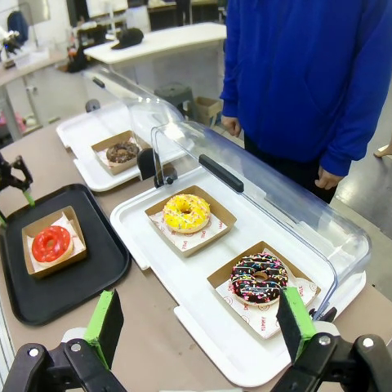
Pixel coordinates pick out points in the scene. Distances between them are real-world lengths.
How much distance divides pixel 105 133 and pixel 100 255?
0.49 metres

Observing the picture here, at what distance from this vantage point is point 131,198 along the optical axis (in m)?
0.64

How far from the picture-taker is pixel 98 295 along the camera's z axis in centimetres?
49.2

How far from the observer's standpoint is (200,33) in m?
1.98

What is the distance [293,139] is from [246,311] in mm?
422

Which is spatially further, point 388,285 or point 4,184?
point 388,285

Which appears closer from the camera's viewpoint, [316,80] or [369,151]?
[316,80]

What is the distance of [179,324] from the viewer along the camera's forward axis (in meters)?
0.45

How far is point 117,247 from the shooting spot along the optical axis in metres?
0.57

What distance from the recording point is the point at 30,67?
190.8 cm

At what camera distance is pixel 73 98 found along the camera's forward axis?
3.15 m

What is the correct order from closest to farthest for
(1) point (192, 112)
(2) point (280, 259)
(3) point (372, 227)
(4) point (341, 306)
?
(4) point (341, 306) < (2) point (280, 259) < (3) point (372, 227) < (1) point (192, 112)

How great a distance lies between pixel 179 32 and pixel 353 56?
75.24 inches

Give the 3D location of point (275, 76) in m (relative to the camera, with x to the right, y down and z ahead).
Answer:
(0.170, -0.263, 0.595)

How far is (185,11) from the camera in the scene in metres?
3.42

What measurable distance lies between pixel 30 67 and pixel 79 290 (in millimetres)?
2093

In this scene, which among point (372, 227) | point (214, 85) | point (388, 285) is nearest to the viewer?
point (388, 285)

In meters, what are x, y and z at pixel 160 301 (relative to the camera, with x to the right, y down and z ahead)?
(-0.063, 0.180, 0.481)

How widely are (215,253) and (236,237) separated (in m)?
0.06

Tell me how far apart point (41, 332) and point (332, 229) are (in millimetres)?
501

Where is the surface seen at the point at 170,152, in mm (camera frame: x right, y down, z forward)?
(-56, -95, 648)

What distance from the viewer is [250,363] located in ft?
1.26
